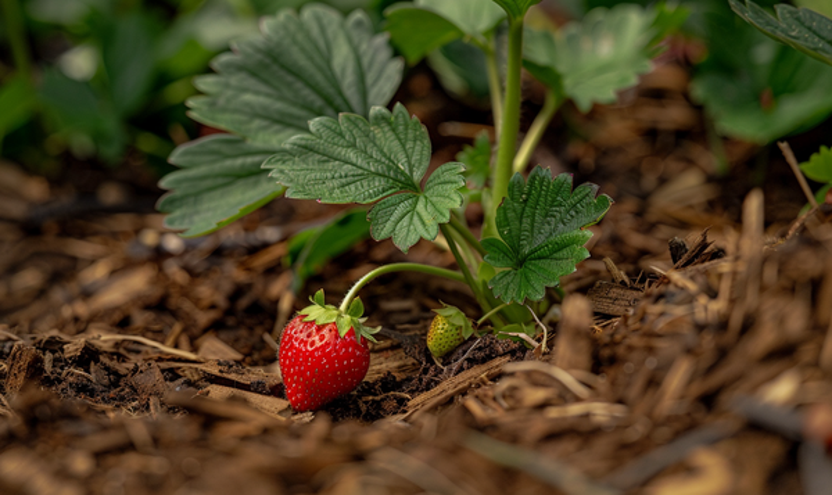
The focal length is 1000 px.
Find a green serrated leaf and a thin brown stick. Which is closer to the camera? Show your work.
Green serrated leaf: at (372, 172), depth ≈ 32.1 cm
Thin brown stick: at (154, 344), depth ≈ 35.7 cm
Compare the depths: 32.1 < 35.7
Closer: green serrated leaf
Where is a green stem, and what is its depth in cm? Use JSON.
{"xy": [508, 126], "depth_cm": 34.8}
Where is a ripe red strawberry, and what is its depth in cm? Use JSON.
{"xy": [323, 354], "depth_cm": 30.7}
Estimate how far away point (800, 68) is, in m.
0.447
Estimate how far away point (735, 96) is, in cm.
46.6
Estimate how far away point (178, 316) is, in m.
0.402
